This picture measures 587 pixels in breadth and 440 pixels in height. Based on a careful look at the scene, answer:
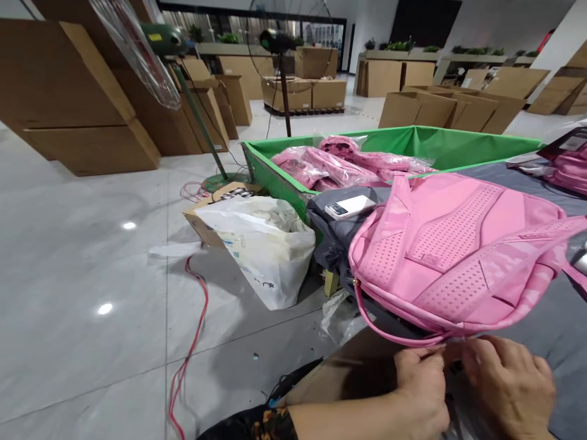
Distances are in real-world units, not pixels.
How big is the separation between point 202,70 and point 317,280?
15.665ft

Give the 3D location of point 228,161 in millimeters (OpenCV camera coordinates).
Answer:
(-580, -702, 2127)

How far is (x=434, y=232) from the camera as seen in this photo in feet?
1.414

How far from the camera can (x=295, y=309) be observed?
1.066 m

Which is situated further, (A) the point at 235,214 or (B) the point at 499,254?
(A) the point at 235,214

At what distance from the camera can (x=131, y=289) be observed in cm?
128.5

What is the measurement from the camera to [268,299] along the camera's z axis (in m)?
1.021

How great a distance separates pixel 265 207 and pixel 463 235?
0.735 meters

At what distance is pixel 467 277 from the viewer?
0.987ft

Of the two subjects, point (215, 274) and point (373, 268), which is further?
point (215, 274)

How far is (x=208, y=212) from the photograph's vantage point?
2.866 feet

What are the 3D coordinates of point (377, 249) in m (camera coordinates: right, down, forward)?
(0.146, 0.068, 0.370)

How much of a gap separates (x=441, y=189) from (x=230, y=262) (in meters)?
1.231

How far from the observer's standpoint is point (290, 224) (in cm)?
93.0

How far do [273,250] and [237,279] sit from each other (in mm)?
553

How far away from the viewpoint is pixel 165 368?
0.956m

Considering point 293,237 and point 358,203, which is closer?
point 358,203

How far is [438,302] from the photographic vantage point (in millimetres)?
285

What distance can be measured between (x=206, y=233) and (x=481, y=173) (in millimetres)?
1457

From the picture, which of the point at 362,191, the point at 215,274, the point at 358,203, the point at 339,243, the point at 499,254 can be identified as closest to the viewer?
the point at 499,254

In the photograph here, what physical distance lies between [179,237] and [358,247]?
147.4cm

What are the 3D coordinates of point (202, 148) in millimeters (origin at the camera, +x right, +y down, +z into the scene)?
(-1016, -1070, 2714)

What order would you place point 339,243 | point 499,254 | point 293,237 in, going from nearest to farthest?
point 499,254
point 339,243
point 293,237
